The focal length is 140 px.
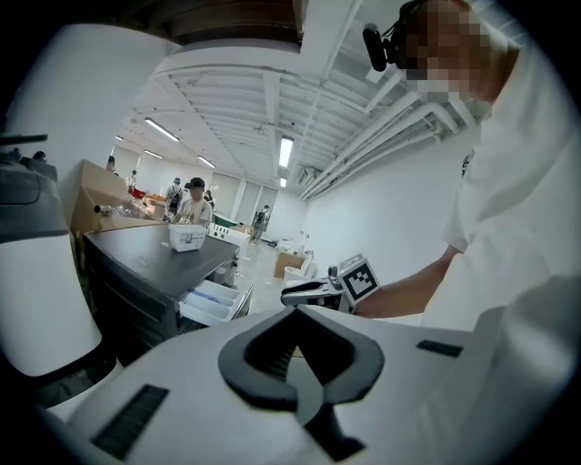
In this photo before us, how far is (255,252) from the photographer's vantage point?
4.300 m

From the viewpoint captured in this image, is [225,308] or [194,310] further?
[225,308]

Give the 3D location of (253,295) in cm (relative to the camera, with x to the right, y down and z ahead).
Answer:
(-62.2, 104.3, 211.1)

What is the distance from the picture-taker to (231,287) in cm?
67.0

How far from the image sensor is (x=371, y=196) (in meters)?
1.677

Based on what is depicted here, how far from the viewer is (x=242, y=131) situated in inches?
97.51

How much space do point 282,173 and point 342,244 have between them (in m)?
3.045

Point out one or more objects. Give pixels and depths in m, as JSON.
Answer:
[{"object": "drawer", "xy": [212, 302], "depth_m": 0.351}]

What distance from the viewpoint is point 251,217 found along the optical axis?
15.140ft

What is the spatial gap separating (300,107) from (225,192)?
150.86 inches

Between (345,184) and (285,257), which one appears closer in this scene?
(345,184)

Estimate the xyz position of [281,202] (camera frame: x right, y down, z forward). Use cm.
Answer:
(-31.7, -104.8, 469.3)

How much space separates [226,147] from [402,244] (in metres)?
4.584

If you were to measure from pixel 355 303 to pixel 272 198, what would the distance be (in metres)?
4.697

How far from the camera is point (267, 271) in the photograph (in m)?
3.239

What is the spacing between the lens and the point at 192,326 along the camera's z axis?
31.5 centimetres

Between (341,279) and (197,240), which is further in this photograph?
(197,240)

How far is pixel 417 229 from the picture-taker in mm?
879
